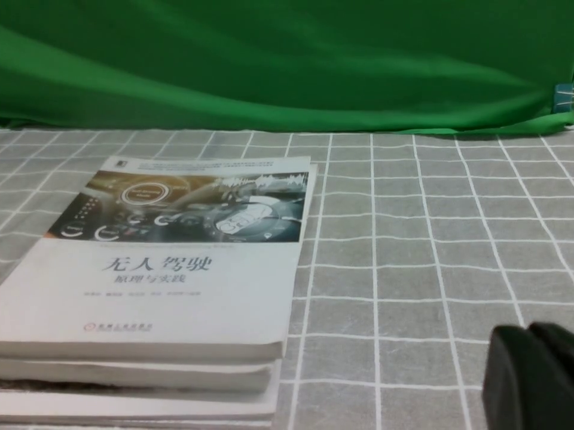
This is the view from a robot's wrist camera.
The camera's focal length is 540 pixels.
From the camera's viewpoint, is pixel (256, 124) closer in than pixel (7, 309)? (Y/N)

N.

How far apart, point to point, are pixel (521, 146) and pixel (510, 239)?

178 mm.

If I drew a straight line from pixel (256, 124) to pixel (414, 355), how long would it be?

393 mm.

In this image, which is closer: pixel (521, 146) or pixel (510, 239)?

Pixel (510, 239).

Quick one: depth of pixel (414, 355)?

319 mm.

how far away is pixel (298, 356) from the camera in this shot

327 mm.

